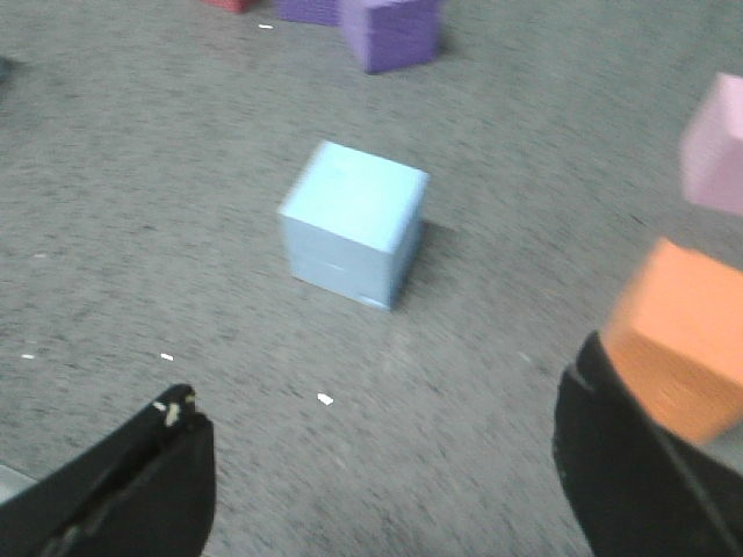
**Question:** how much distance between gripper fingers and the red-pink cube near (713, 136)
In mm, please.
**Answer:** 354 mm

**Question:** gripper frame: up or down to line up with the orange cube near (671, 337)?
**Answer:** down

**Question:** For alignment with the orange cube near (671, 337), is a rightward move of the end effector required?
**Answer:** yes

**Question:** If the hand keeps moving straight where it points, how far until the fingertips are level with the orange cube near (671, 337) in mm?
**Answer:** 135 mm

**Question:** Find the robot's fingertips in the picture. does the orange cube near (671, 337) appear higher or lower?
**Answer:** higher

